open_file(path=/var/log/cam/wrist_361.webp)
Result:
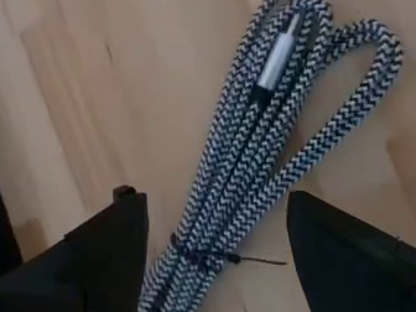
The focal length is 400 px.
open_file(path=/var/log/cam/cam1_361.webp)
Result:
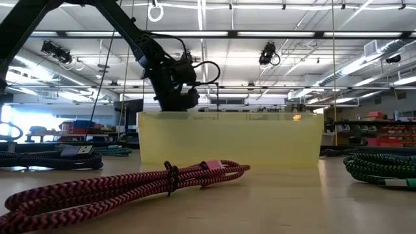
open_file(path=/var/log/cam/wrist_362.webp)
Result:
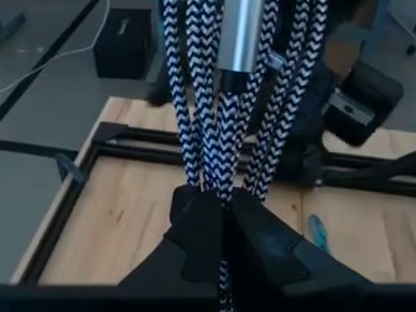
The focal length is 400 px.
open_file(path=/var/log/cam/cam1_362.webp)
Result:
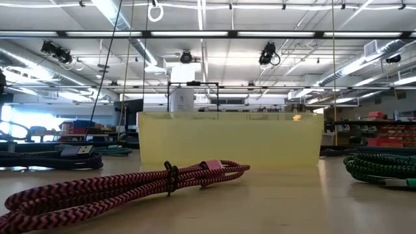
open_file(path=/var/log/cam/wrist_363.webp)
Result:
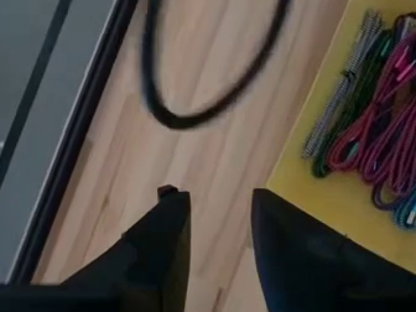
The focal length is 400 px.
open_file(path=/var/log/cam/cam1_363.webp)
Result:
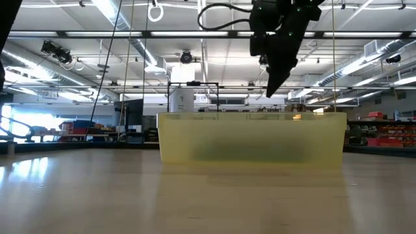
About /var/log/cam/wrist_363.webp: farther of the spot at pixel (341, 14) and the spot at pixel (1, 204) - the spot at pixel (1, 204)
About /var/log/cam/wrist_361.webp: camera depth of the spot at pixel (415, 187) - 4.7 inches
